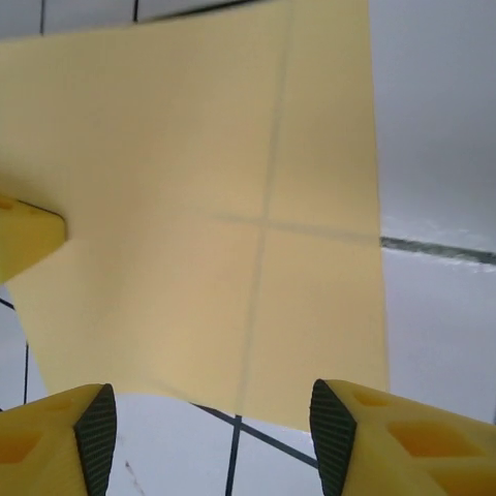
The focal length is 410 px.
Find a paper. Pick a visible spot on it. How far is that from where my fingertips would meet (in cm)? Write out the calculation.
Where the fingertips would meet: at (213, 403), depth ≈ 9.3 cm
Paper: at (198, 147), depth ≈ 20.8 cm
Ahead = object depth − fingertip depth = 20.8 − 9.3 = 11.5 cm
Right of the fingertips ≈ -0.5 cm
Down from the fingertips ≈ -8.8 cm
Total distance = √(ahead² + right² + down²) = √(11.5² + (-0.5)² + (-8.8)²) = 14.5 cm
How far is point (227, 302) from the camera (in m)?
0.203
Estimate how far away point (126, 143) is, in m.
0.241
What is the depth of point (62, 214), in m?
0.207
